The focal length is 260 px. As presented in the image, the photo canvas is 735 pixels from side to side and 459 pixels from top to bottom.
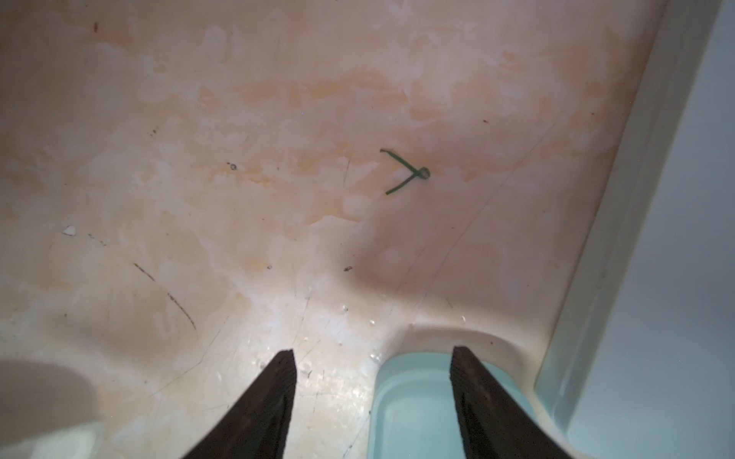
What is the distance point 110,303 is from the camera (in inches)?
5.36

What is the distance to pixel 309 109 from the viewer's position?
4.90 inches

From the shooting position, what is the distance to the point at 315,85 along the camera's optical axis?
0.12 m

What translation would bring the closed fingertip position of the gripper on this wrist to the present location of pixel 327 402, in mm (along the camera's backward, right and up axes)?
(-34, -22, -32)

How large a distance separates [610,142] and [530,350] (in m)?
0.10

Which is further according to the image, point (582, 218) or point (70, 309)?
point (70, 309)

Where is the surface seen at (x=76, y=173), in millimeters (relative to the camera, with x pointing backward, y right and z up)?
(-135, -154, 26)

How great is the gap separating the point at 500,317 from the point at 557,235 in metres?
0.04

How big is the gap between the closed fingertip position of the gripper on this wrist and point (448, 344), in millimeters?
47

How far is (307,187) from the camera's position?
0.13 m

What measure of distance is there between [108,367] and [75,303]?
0.04 meters

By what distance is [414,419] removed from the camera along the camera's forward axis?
0.12 meters

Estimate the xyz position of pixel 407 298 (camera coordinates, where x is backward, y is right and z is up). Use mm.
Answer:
(-124, 18, -33)

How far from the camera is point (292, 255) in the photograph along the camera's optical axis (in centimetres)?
12.8

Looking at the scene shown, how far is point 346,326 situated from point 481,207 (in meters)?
0.08

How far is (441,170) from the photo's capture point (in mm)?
121

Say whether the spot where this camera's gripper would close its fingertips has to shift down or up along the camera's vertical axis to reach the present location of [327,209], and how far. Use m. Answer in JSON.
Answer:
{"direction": "up", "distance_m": 0.058}

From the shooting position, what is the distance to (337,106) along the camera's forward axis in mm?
123

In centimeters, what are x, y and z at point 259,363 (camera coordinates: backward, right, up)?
(-13.1, -5.6, -6.6)

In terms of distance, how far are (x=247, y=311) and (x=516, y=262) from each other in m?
0.13

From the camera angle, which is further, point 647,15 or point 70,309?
point 70,309

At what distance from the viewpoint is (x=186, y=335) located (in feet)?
0.44

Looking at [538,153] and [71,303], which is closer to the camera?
[538,153]

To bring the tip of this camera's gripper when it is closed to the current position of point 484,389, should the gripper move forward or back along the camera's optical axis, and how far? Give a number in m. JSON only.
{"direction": "back", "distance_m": 0.024}
